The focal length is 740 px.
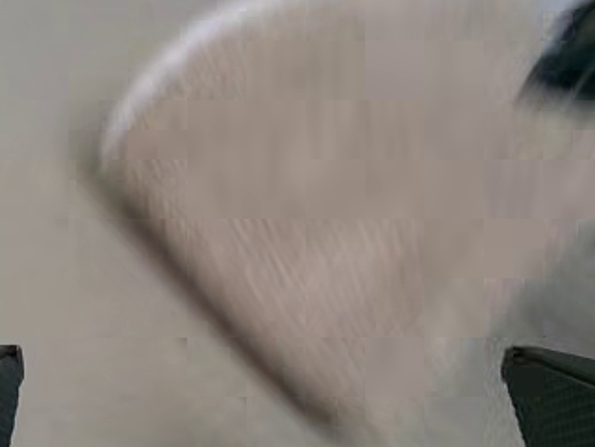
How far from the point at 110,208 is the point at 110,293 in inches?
1.30

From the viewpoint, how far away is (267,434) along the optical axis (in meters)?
0.17

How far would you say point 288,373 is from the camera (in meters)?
0.18

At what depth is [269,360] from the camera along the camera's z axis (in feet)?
0.61

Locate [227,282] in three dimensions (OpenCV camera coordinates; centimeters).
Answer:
(-1.9, 1.6, 19.6)

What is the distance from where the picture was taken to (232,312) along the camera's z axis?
19.1 centimetres

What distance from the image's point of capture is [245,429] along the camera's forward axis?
0.545 feet

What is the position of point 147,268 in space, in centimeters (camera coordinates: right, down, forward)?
(-4.0, 1.2, 19.3)

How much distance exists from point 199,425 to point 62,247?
2.35 inches

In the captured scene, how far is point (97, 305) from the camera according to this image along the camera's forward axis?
0.570ft

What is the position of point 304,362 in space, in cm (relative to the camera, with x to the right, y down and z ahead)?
(0.2, 3.6, 18.8)

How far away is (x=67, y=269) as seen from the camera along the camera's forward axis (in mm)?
178

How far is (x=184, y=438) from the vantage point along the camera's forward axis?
0.504 feet

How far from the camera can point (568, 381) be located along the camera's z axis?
0.303 feet
